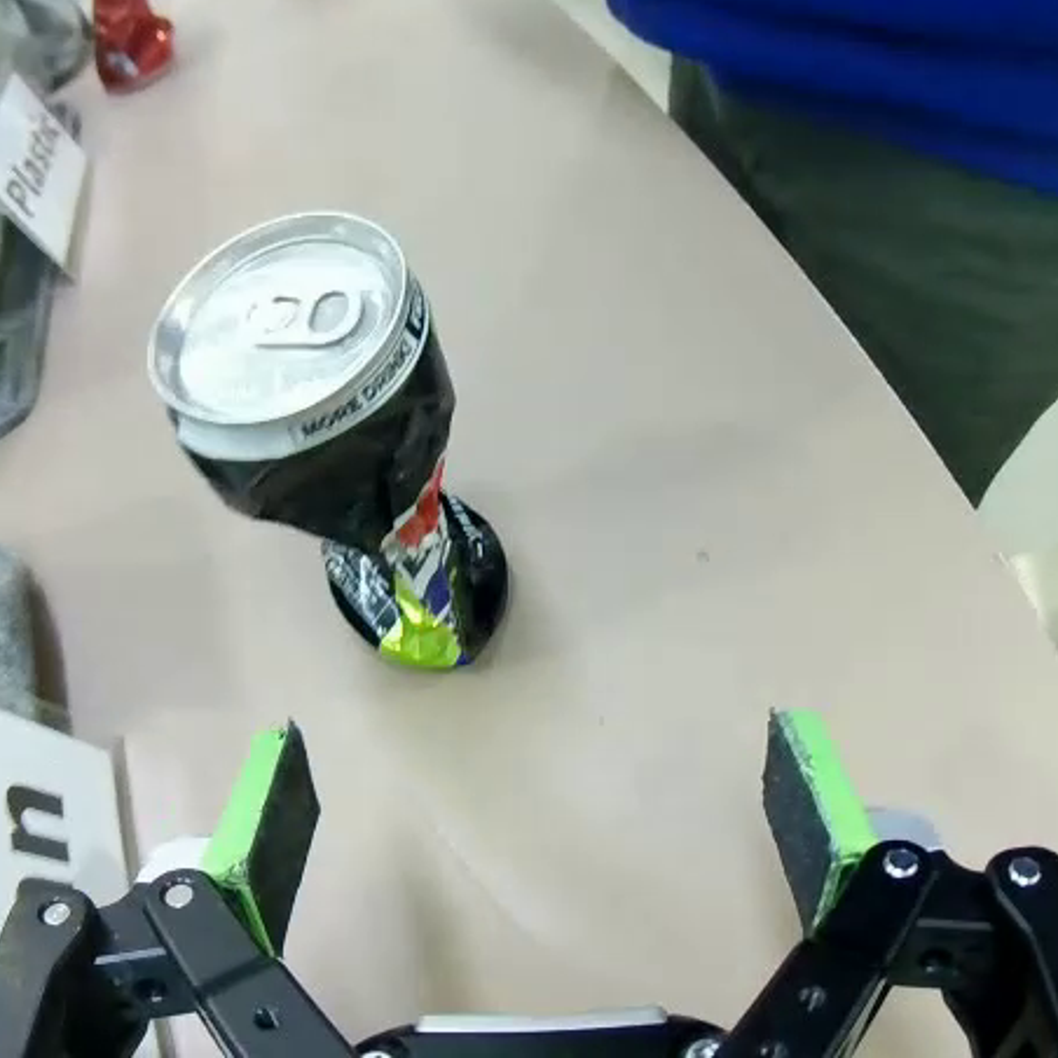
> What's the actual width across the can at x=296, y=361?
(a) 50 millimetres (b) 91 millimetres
(a)
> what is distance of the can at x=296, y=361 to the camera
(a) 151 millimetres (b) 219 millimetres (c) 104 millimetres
(a)
